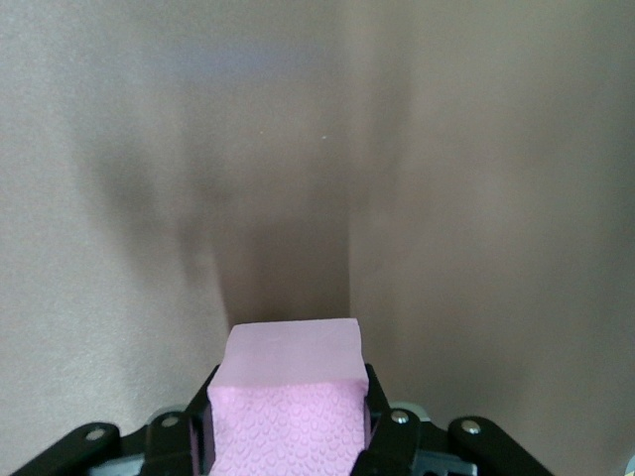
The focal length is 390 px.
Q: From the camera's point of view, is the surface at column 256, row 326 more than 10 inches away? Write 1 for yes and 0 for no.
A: 0
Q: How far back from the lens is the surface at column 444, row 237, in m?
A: 0.221 metres.
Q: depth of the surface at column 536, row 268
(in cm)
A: 25.9 centimetres.
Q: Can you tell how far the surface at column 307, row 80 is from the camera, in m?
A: 0.169 metres.
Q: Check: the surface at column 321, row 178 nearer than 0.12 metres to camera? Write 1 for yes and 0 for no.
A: 0
